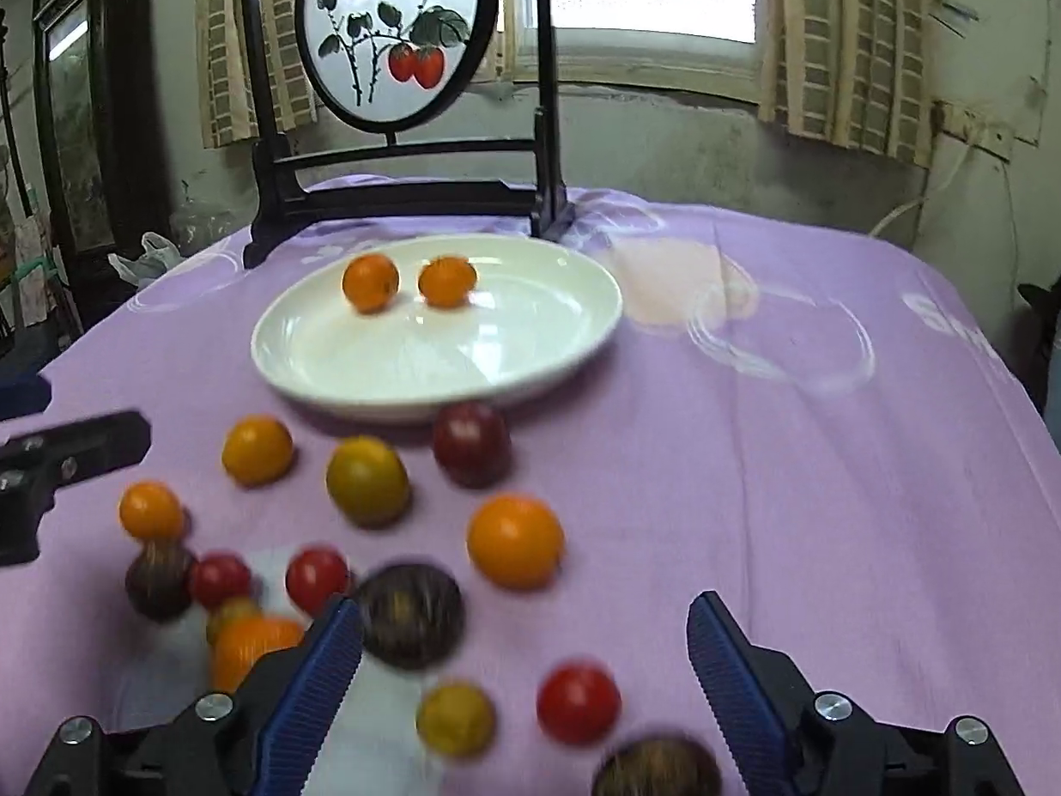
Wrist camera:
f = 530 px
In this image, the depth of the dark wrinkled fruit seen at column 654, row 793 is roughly 0.135 meters.
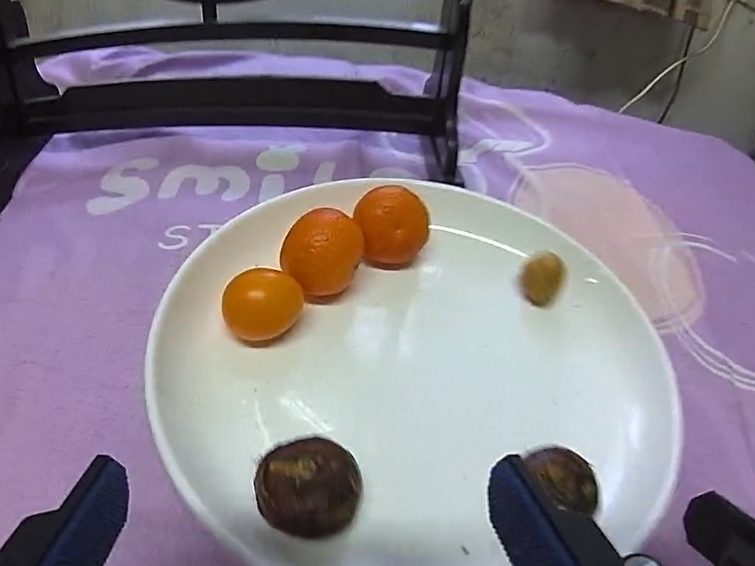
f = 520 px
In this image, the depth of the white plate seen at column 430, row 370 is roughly 0.253 meters.
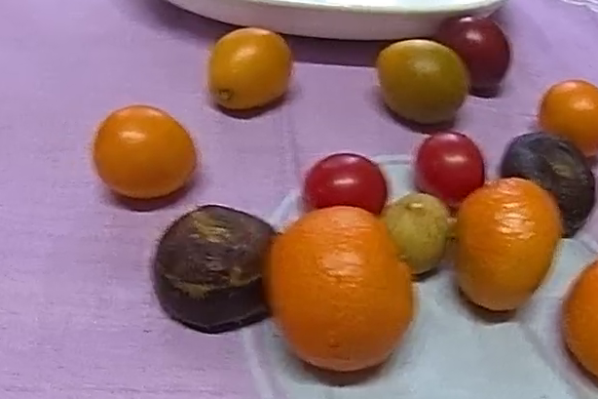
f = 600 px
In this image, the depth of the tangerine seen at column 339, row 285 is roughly 0.152 meters.
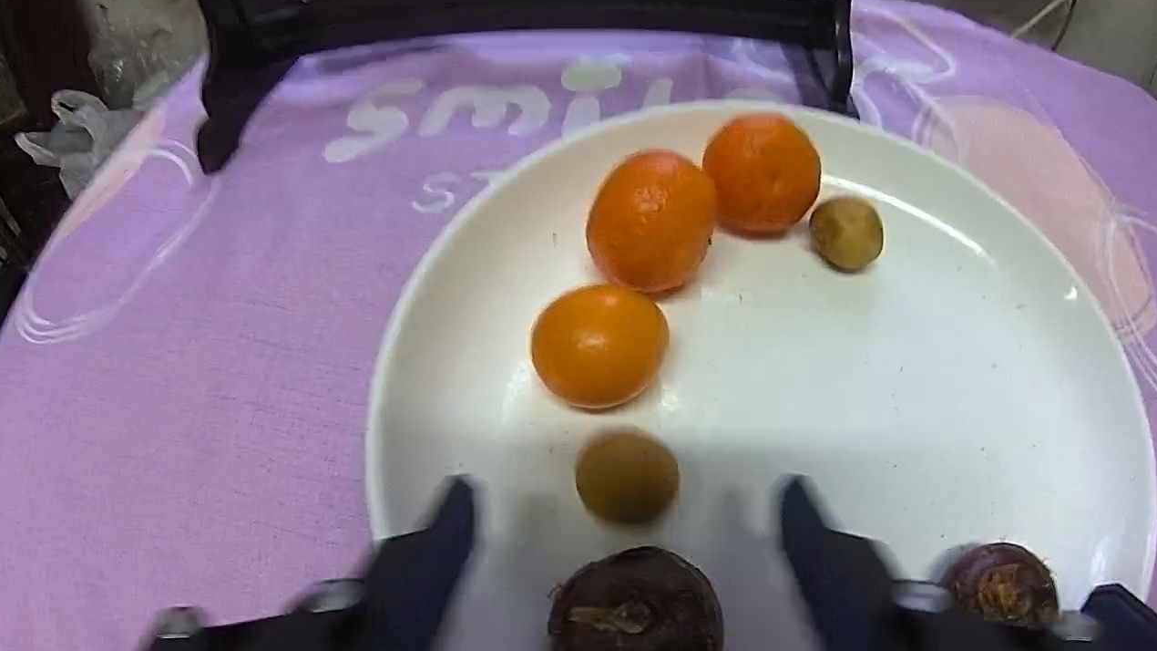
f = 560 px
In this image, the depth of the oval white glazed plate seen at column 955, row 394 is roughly 0.173 meters.
